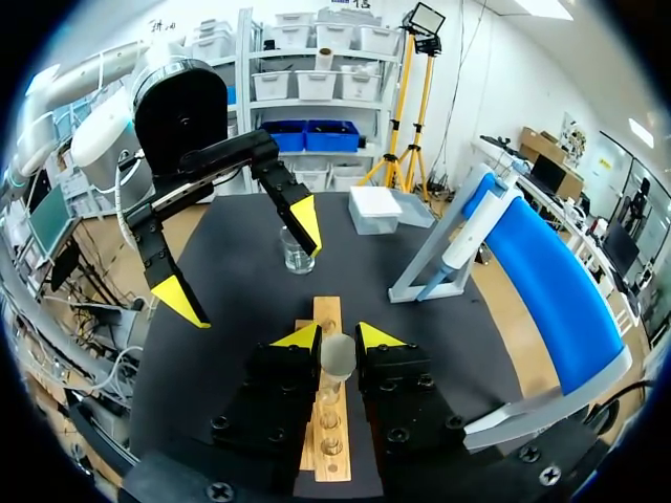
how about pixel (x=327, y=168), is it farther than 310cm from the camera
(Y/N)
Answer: N
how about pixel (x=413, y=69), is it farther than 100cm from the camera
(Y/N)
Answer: Y
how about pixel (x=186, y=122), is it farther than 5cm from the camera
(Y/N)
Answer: Y
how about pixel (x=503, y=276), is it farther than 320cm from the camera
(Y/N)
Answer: N
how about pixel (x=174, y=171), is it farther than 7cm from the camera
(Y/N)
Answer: Y
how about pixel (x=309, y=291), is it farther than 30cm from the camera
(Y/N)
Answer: Y
